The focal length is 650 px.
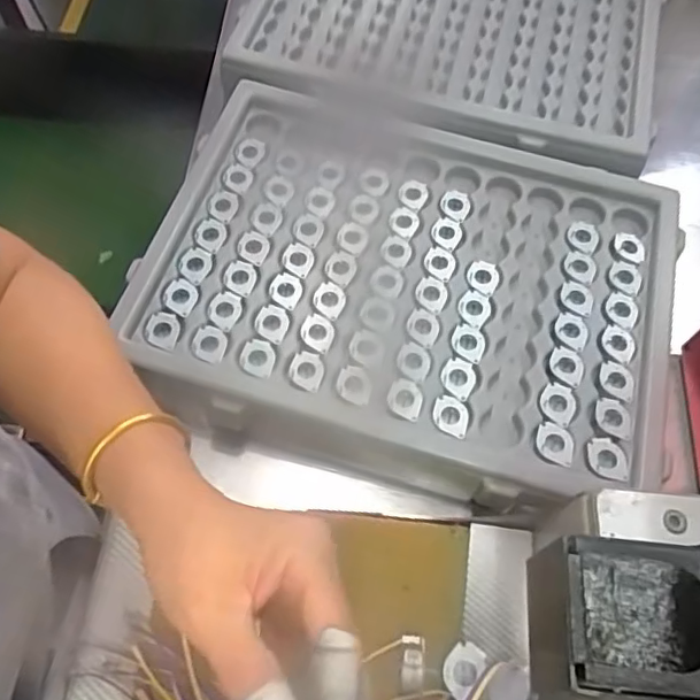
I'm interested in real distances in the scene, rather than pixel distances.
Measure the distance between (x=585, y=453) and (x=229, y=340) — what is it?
263 millimetres

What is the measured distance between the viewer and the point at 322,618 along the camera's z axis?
23.9 centimetres

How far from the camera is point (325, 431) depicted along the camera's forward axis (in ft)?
1.47

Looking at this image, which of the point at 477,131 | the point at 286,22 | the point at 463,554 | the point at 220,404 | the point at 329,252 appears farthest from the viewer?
the point at 286,22

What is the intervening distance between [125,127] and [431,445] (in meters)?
0.68

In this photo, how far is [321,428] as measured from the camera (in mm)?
444

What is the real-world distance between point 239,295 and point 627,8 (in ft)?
1.74

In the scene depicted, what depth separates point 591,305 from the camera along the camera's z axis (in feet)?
1.63

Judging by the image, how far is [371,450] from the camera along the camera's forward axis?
0.45m

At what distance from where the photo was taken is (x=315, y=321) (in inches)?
18.84

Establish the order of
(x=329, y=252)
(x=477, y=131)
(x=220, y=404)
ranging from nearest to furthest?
(x=220, y=404)
(x=329, y=252)
(x=477, y=131)

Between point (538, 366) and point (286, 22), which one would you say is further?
point (286, 22)

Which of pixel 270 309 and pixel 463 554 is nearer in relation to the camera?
pixel 463 554

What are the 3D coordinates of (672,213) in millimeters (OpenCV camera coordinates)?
(269, -114, 531)

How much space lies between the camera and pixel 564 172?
21.50 inches

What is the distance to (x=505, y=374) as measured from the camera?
1.565ft

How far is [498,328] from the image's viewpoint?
0.49m

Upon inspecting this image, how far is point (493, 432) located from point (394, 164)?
0.800 ft

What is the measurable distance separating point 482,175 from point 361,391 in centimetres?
23.0

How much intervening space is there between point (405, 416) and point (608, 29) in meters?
0.49

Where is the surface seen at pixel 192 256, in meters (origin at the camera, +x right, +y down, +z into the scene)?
(-0.121, -0.072, 0.499)

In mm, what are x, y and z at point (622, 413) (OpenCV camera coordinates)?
(194, 44, 459)

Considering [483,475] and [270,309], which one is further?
[270,309]
